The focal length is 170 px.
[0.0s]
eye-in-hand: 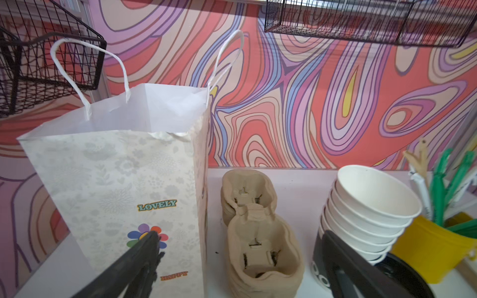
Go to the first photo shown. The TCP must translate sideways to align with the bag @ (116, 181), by 9.7 centimetres left.
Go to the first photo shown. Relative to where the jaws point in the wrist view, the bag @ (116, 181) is 0.6 centimetres up.
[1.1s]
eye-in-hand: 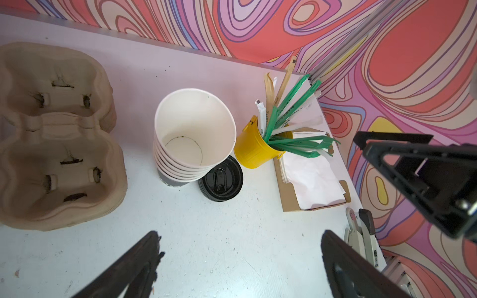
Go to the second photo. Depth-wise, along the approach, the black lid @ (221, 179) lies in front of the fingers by 21.7 centimetres.
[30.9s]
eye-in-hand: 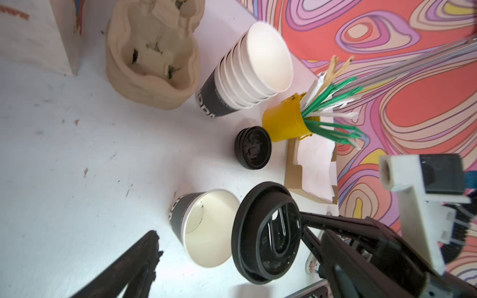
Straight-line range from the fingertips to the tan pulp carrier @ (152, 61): 25.6 centimetres.
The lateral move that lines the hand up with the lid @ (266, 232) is 2.4 centimetres right.
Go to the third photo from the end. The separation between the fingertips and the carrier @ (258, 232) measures 20.9 centimetres.
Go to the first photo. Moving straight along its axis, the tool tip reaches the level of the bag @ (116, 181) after 4.4 centimetres.
